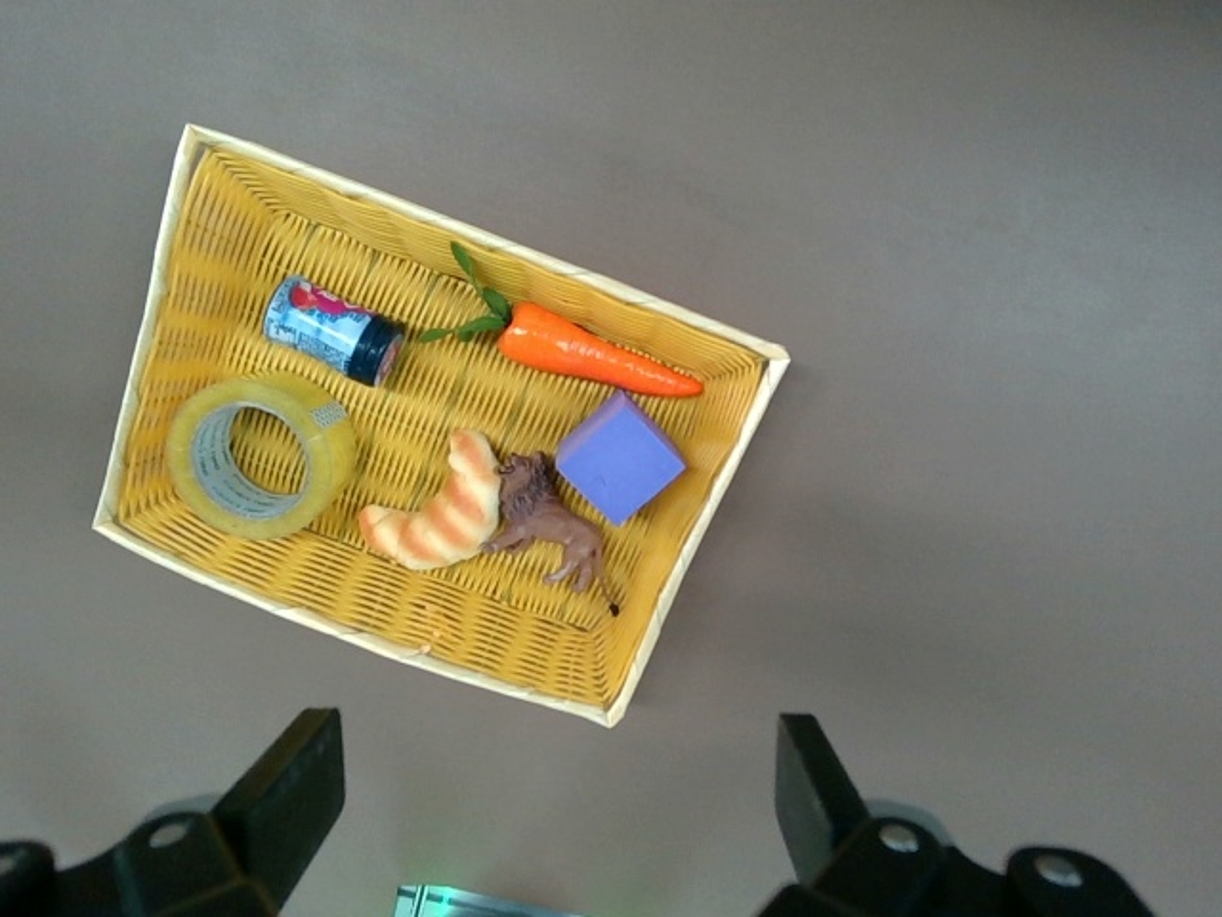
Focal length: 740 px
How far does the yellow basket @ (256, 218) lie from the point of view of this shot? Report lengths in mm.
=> 495 millimetres
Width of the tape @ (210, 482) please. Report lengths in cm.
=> 12.0 centimetres
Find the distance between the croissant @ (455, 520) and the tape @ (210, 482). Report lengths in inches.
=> 6.7 inches
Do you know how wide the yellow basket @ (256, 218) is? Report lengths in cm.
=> 38.7 centimetres
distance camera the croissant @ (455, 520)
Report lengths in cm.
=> 52.2 centimetres
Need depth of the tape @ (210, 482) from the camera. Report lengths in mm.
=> 509 millimetres
